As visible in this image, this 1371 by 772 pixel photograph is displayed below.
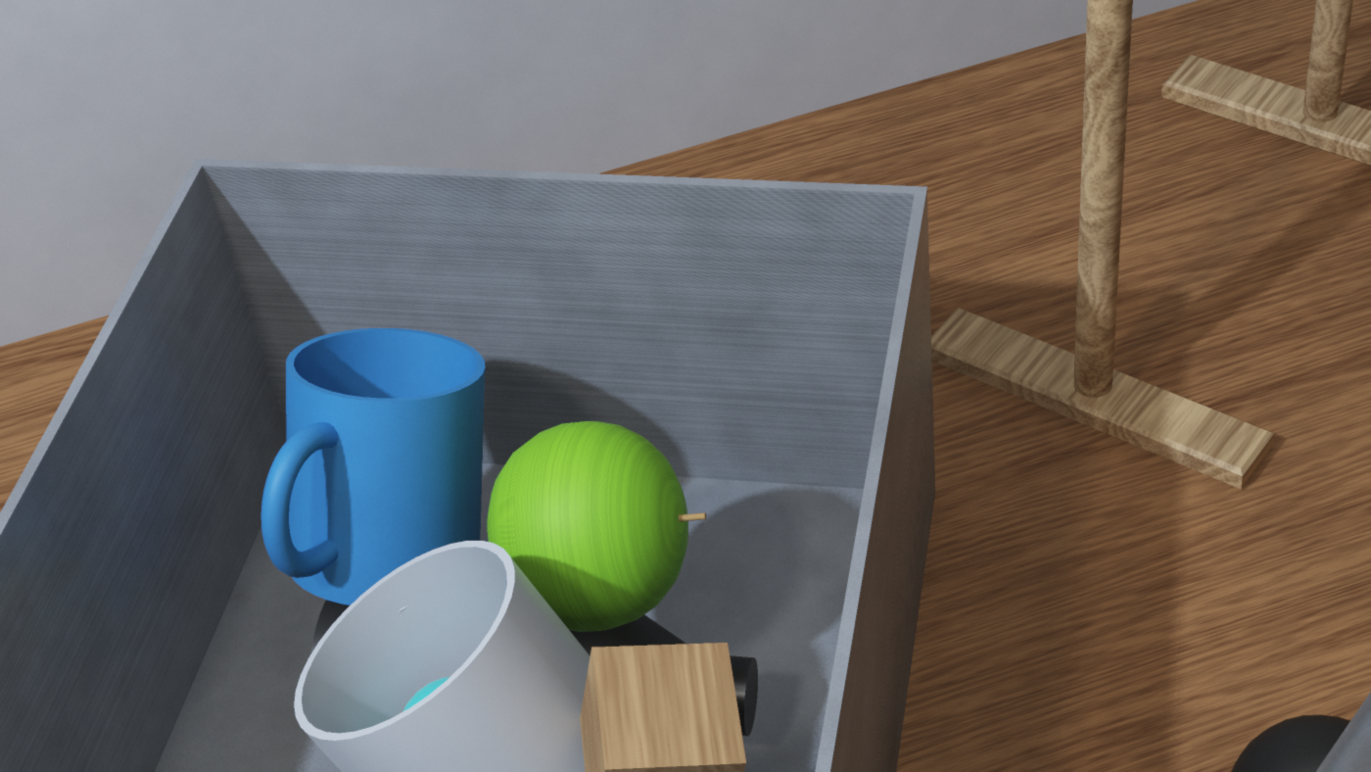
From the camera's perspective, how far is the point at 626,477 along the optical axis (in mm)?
775

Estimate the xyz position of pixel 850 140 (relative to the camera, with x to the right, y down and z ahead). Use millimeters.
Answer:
(86, -128, 1123)

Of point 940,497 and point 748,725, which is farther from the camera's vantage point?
point 940,497

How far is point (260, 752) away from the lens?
867 mm

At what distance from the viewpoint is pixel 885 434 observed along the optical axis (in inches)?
28.66

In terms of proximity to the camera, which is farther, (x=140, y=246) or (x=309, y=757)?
(x=140, y=246)

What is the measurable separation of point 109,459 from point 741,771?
291 mm

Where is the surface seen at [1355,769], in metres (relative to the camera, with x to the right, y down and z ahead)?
(0.142, 0.081, 0.455)

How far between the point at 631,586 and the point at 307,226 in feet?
0.74

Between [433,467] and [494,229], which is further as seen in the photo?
[494,229]

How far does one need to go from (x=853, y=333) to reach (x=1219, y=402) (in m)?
0.19

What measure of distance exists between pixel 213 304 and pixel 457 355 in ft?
0.38

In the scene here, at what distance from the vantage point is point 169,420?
0.86m

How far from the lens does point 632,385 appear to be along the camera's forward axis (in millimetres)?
921

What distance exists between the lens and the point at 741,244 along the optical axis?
85.3 cm

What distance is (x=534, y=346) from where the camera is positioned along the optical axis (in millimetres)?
915

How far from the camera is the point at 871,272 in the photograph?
85.1cm
